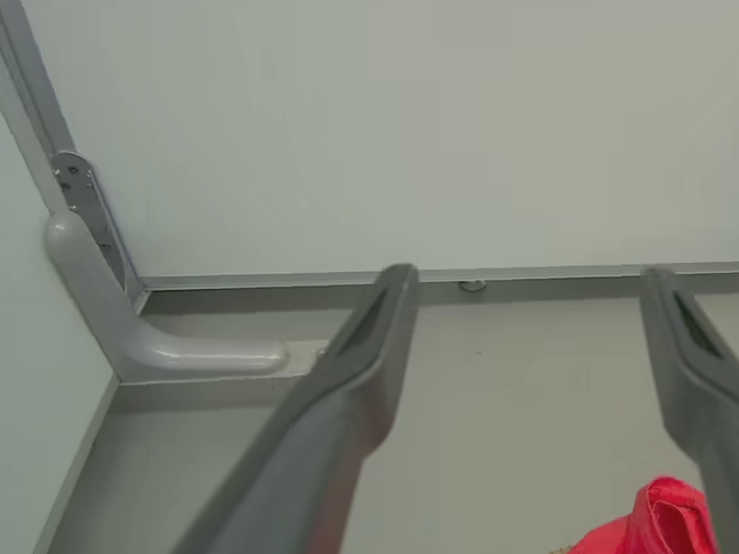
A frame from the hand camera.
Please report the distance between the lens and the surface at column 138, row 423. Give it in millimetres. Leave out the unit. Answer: 641
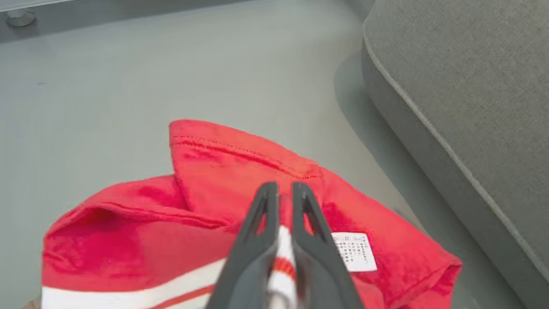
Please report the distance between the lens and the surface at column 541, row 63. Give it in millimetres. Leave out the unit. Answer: 271
